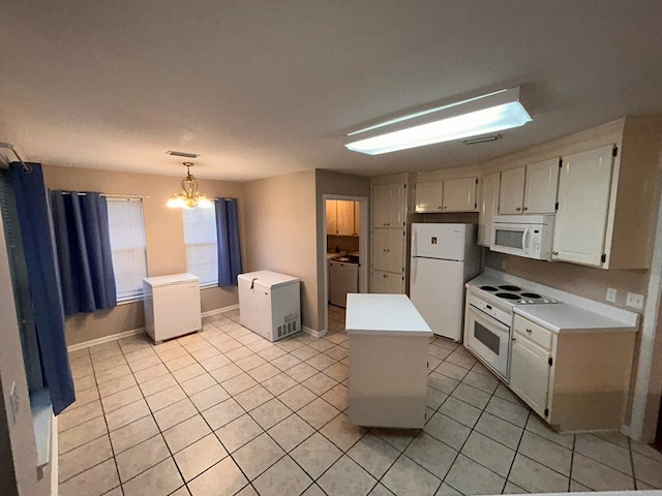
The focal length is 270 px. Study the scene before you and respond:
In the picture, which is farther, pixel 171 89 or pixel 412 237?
pixel 412 237

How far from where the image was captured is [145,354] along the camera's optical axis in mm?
3379

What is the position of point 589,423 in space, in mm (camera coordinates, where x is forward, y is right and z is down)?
(2109, 2044, 1388)

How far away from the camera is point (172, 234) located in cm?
419

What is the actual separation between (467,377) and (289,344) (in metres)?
2.16

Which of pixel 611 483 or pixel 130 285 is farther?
pixel 130 285

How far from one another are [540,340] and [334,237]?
169 inches

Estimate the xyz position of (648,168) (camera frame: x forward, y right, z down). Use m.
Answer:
(1.88, 2.24, -0.56)

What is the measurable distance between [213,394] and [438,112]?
3.05m

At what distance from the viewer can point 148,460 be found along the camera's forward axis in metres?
1.91

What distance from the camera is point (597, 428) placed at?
6.93 feet

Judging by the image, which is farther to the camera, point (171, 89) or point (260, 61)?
point (171, 89)

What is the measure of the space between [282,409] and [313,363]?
2.59 feet

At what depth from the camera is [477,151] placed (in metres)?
2.72

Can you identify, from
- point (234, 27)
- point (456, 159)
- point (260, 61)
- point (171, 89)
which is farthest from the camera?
point (456, 159)

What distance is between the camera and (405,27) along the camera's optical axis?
94 cm

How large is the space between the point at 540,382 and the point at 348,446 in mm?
1652

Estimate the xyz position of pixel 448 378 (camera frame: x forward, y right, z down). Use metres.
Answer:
(2.81, 1.24, 1.38)

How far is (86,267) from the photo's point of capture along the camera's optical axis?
336cm

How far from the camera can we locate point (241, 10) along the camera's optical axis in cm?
85

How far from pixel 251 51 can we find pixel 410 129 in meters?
1.10

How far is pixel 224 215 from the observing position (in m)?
4.64

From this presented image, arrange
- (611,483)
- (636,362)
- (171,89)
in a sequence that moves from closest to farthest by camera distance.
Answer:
(171,89) → (611,483) → (636,362)
